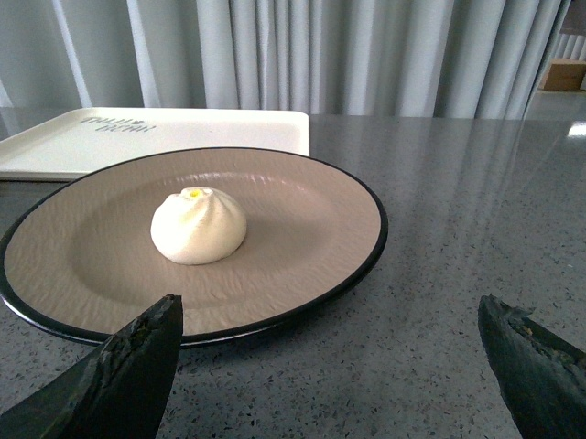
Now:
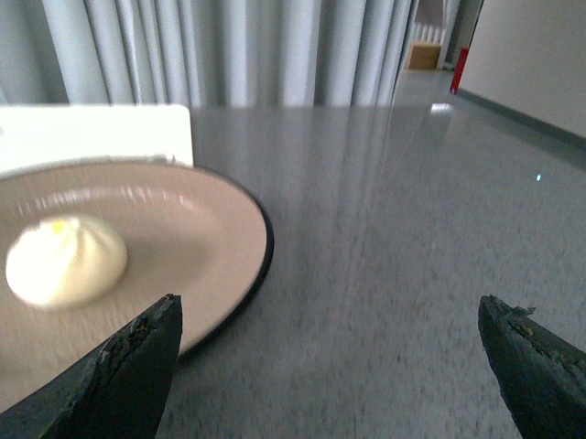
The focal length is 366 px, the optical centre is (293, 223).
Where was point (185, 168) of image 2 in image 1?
[304, 157]
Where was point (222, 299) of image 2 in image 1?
[332, 273]
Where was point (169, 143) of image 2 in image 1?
[288, 143]
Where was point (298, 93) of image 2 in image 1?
[417, 105]
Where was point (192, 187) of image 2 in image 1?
[309, 175]
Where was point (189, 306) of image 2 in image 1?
[298, 279]
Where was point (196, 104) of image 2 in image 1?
[315, 111]
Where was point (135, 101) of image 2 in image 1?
[260, 107]
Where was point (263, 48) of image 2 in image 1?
[386, 58]
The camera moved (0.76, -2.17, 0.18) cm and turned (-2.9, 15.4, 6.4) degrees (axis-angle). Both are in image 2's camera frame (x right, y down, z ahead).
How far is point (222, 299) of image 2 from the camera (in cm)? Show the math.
In image 1: (332, 273)
Lens distortion: small
Without the rotation = (332, 273) rotated by (2.9, -15.4, -6.4) degrees = (238, 255)
Shift in y = 255 − 299 = -44 px
Pixels from centre = 255 − 223 = 32 px
Depth = (focal length × move down − pixels from centre × move ahead) ÷ shift = (366 × (-2.17) − 32 × 0.18) ÷ (-44) = (-794.22 − 5.76) ÷ (-44) = -799.98 ÷ (-44) = 18.2 cm
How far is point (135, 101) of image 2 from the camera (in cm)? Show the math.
In image 1: (260, 107)
Lens distortion: small
Without the rotation = (260, 107) rotated by (2.9, -15.4, -6.4) degrees = (139, 88)
Shift in y = 88 − 101 = -13 px
Pixels from centre = 88 − 223 = -135 px
Depth = (focal length × move down − pixels from centre × move ahead) ÷ shift = (366 × (-2.17) − (-135) × 0.18) ÷ (-13) = (-794.22 − (-24.3)) ÷ (-13) = -769.92 ÷ (-13) = 59.2 cm
